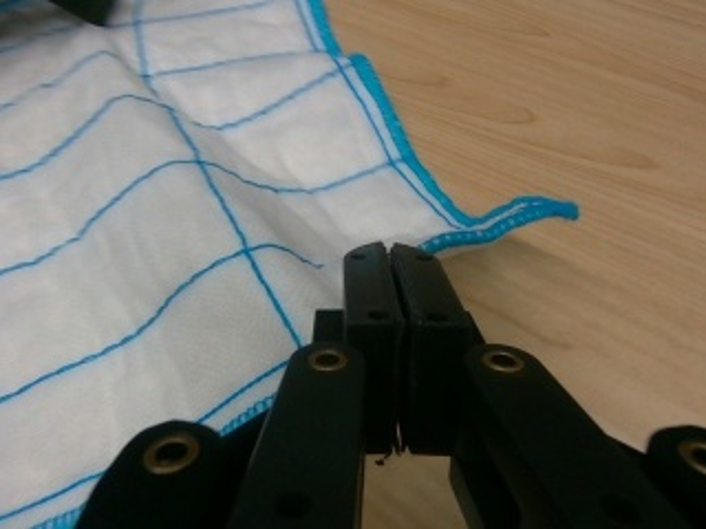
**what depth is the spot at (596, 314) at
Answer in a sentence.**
The estimated depth of the spot at (596, 314) from the camera is 6.2 in.

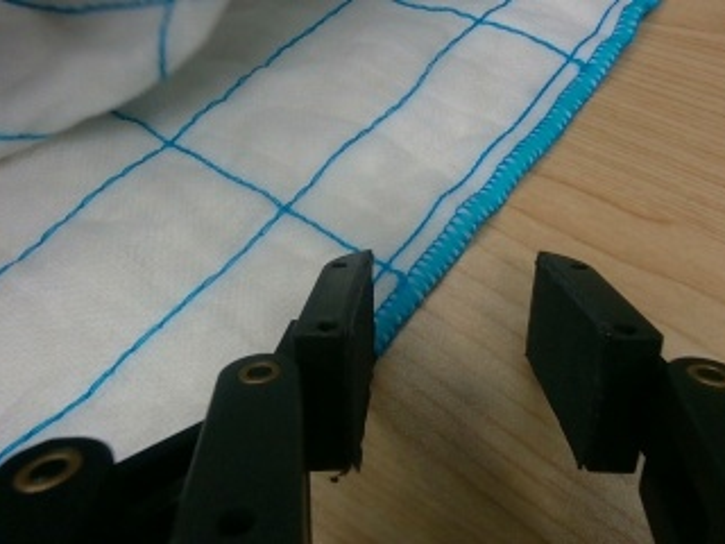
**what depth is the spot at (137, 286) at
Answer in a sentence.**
The estimated depth of the spot at (137, 286) from the camera is 5.2 in.

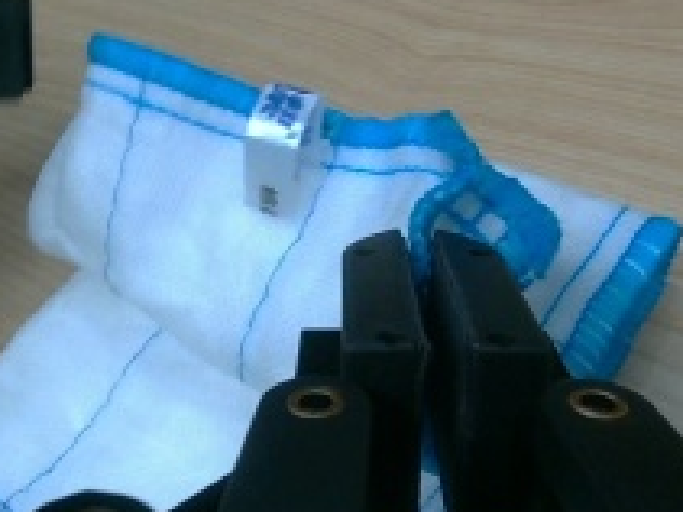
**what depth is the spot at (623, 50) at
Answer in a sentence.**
The estimated depth of the spot at (623, 50) from the camera is 8.2 in.

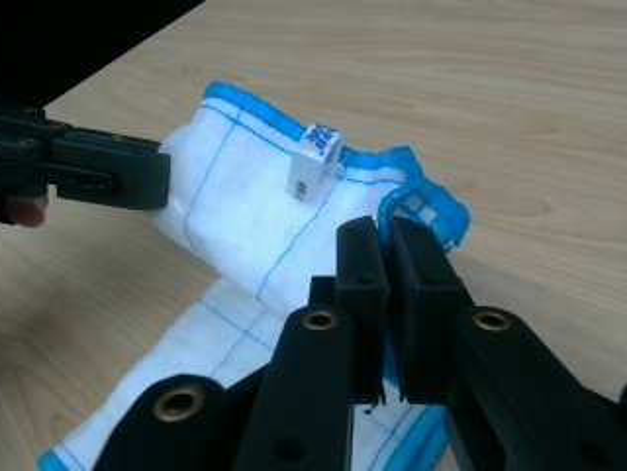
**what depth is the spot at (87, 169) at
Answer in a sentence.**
The estimated depth of the spot at (87, 169) from the camera is 6.3 in.

